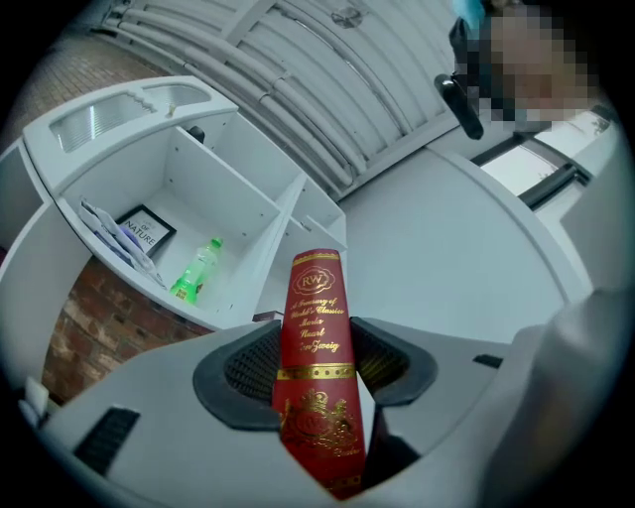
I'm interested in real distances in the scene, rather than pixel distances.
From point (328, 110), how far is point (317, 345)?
1678 millimetres

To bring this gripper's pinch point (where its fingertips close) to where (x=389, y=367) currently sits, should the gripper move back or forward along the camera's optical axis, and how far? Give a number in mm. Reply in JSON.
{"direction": "back", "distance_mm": 44}

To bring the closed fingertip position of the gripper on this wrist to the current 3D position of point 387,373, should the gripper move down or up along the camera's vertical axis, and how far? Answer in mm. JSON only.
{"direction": "down", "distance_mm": 21}

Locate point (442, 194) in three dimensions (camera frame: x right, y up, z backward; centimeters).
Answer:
(76.9, 31.9, -71.8)

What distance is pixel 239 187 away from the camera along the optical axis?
36.3 centimetres

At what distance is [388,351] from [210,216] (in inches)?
22.61

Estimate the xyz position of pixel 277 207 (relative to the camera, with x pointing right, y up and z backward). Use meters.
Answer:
(-0.106, 0.112, -0.409)

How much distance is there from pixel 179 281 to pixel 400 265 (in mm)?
889

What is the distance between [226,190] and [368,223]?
98.7 cm

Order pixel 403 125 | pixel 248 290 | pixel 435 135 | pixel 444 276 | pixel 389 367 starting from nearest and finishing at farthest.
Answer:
pixel 389 367 < pixel 248 290 < pixel 444 276 < pixel 435 135 < pixel 403 125

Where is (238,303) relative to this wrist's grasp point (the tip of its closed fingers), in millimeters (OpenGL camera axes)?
(-151, -51, -144)

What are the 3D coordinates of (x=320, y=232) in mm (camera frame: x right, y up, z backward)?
(19, 47, -472)

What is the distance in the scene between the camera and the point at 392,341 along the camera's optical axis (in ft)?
0.22

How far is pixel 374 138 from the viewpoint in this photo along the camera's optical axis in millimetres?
1235

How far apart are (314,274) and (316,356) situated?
0.216 feet

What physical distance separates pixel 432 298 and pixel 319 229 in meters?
0.55

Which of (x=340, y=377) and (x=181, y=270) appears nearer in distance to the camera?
(x=340, y=377)

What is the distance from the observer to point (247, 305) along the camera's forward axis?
0.811ft

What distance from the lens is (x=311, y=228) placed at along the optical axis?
0.47m

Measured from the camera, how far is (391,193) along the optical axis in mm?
1085

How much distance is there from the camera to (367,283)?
82.6 centimetres

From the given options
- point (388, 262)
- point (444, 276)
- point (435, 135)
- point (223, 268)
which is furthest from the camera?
point (435, 135)

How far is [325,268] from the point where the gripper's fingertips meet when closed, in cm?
4.2

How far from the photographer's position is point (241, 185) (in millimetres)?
357

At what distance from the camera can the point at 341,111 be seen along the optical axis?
1.09 metres

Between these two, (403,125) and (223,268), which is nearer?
(223,268)

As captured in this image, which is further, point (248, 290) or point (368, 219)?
point (368, 219)
